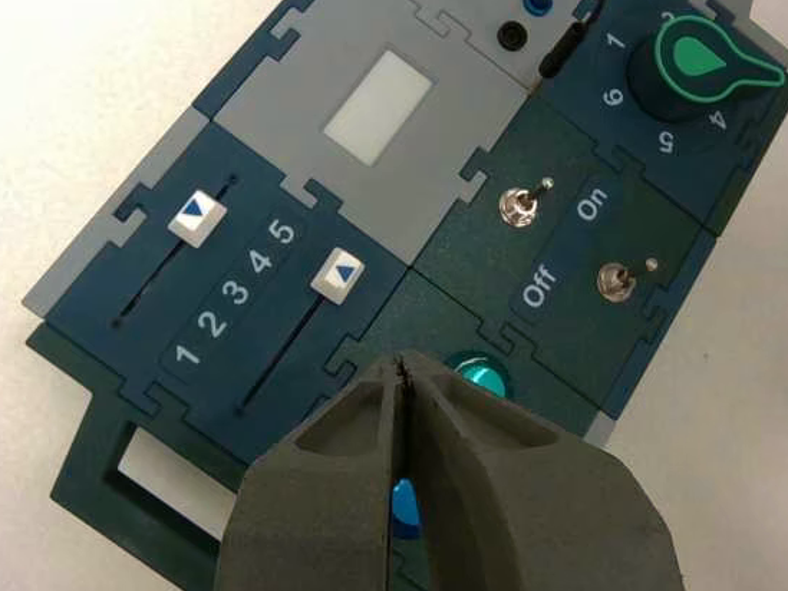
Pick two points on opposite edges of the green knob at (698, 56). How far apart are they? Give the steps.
Actual size: about 4.2 cm
Endpoints: (684, 16), (715, 102)
Size in pixels = sqrt((715 - 684)^2 + (102 - 16)^2) = 91 px
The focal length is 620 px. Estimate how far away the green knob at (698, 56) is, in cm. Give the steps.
Distance from the camera = focal length * actual size / size in pixels = 620 * 4.2 / 91 = 28.6 cm
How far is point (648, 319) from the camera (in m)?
0.272
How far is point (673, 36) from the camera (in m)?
0.273
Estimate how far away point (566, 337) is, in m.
0.264
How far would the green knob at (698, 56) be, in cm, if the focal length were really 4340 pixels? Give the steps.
Distance from the camera = focal length * actual size / size in pixels = 4340 * 4.2 / 91 = 200.3 cm
